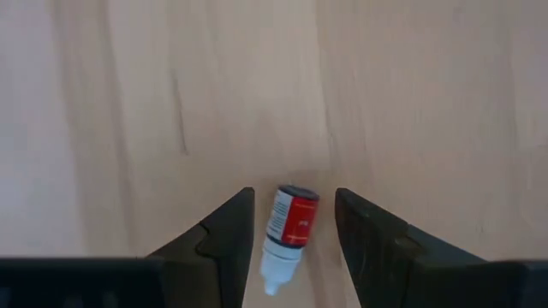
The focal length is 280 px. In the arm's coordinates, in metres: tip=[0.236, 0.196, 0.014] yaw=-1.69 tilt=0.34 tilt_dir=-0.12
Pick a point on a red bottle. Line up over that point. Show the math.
Red bottle: at (291, 224)
Spot straight below the gripper: (299, 198)
Error right in the picture ≈ -0.003 m
Error up in the picture ≈ -0.010 m
Picture right, in the arm's axes = (cos(yaw), sin(yaw)) = (cos(-1.69), sin(-1.69)) = (-0.119, -0.993)
Picture up, in the arm's axes = (-sin(yaw), cos(yaw)) = (0.993, -0.119)
Move = error right * picture right + error up * picture up = -0.003 * (-0.119, -0.993) + (-0.010) * (0.993, -0.119) = (-0.010, 0.004) m
Goal = tip + move = (0.236, 0.196) + (-0.010, 0.004) = (0.226, 0.200) m
Distance to move = sqrt((-0.010)^2 + 0.004^2) = 0.011 m
Lined up before the move (within 0.02 m)? 0.011 < 0.02, so yes
